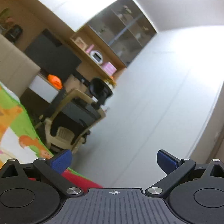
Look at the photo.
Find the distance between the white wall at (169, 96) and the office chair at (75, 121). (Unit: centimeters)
89.4 centimeters.
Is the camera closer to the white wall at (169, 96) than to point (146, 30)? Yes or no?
Yes.
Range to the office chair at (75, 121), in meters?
1.240 meters.
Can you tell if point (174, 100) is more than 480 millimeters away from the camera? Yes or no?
Yes.
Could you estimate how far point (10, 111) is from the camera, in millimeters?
542 millimeters.
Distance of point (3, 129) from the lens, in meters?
0.439 meters.
